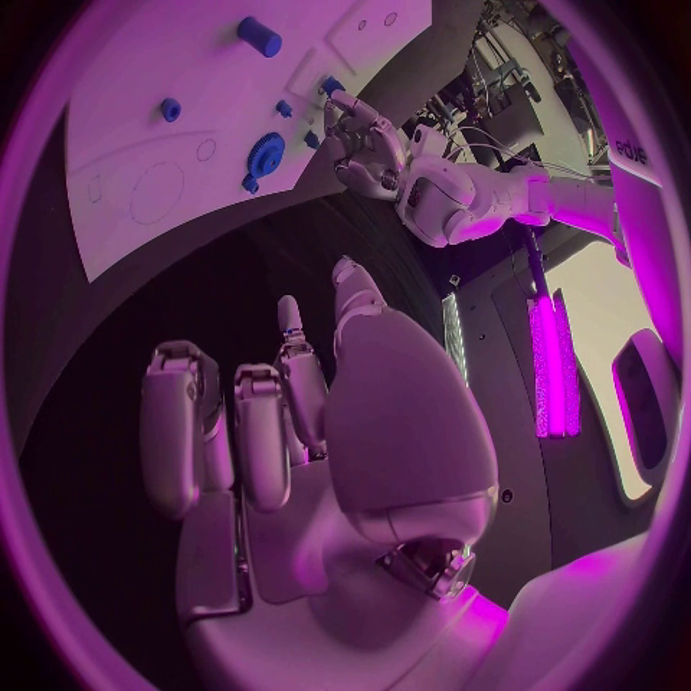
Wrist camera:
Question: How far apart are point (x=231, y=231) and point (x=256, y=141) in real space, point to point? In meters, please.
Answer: 0.193 m.

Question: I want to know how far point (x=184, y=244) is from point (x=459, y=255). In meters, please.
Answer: 2.846 m.

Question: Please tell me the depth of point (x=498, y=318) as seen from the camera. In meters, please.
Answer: 1.669 m.

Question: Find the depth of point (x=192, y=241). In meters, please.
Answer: 0.245 m.

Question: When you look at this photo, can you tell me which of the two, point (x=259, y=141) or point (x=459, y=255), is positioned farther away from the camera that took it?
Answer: Point (x=459, y=255).

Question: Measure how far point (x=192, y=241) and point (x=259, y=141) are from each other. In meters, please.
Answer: 0.167 m.

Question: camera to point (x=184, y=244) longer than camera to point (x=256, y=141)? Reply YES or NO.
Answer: YES.

